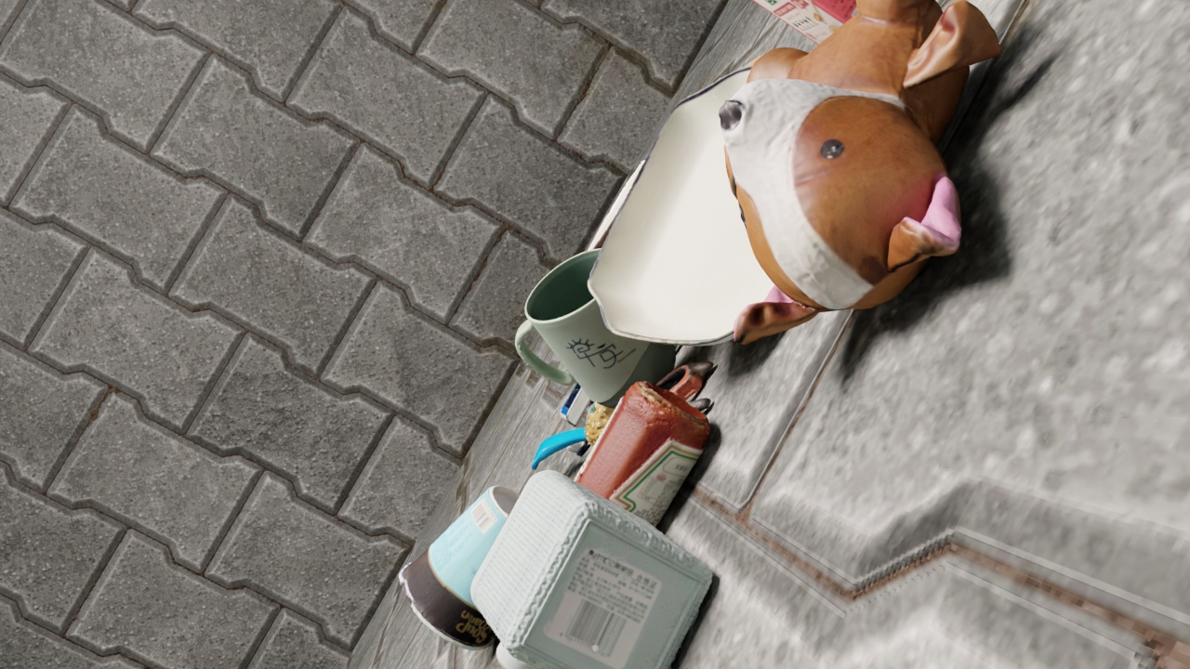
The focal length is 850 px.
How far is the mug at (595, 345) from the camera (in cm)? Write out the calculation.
Endpoints: (562, 262), (654, 382)
Actual size ≈ 11.9 cm
Size in pixels = √((654 − 562)² + (382 − 262)²) = 151 px
Distance from the camera = focal length × actual size ÷ size in pixels = 850 × 11.9 ÷ 151 = 67.0 cm
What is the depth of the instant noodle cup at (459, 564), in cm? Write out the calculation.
Endpoints: (493, 485), (465, 648)
Actual size ≈ 15.3 cm
Size in pixels = √((493 − 465)² + (648 − 485)²) = 165 px
Distance from the camera = focal length × actual size ÷ size in pixels = 850 × 15.3 ÷ 165 = 78.8 cm
